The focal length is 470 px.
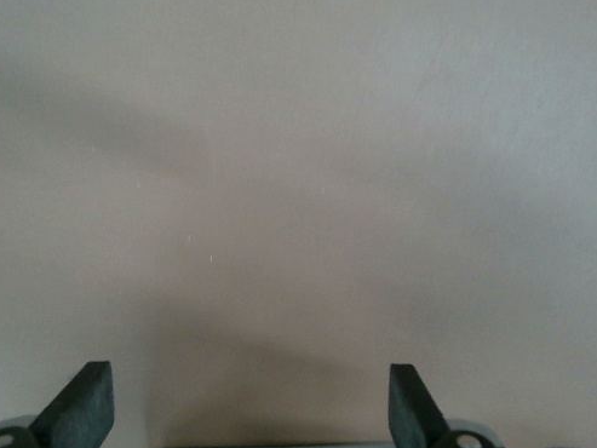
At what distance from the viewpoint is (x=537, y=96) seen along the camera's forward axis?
0.367 metres

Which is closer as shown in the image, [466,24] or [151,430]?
[466,24]

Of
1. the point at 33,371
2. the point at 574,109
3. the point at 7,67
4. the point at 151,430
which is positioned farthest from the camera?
the point at 151,430

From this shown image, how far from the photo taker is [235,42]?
0.331 meters

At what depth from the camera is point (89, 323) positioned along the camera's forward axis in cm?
40.8

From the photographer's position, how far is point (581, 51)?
0.357 metres

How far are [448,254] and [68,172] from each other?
322 millimetres

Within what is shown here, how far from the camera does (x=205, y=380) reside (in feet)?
1.454

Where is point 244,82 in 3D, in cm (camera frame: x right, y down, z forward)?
(-4.0, -10.4, 34.3)

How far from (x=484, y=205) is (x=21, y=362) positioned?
433 millimetres

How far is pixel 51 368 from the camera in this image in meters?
0.422

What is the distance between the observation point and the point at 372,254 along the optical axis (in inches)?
16.07

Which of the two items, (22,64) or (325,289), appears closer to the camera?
(22,64)

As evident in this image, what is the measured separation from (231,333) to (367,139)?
0.685 feet

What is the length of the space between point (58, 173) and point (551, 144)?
0.393m

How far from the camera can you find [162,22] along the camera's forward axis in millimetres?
321

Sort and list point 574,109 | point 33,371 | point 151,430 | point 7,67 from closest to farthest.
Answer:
point 7,67 → point 574,109 → point 33,371 → point 151,430

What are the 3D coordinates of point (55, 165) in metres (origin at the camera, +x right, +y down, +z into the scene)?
(-0.188, -0.045, 0.352)

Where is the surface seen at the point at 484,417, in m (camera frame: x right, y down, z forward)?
(0.192, 0.199, 0.493)

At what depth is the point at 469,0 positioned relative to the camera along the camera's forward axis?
33.6 cm

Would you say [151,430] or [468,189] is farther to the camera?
[151,430]

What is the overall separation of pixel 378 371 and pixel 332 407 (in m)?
0.060

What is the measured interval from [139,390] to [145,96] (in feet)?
0.899
